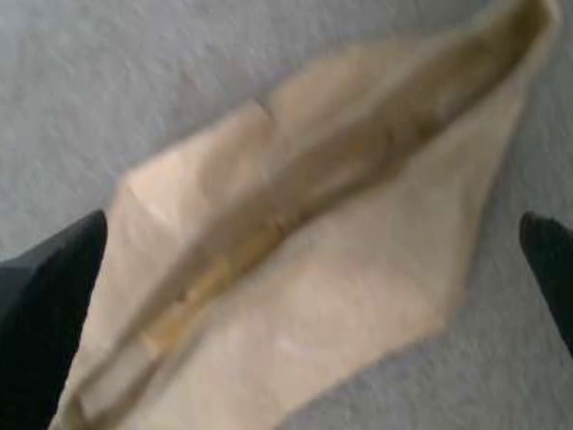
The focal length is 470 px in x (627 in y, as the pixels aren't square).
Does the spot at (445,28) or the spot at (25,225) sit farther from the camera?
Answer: The spot at (25,225)
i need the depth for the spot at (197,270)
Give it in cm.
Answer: 18.8cm
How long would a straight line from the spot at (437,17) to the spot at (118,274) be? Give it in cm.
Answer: 15.4cm
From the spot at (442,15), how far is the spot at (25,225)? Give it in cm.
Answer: 20.4cm
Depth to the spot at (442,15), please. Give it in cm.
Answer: 18.4cm
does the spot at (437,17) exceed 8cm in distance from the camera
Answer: Yes
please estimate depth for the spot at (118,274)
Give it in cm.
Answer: 20.4cm
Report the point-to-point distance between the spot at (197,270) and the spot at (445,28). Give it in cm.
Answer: 12.1cm
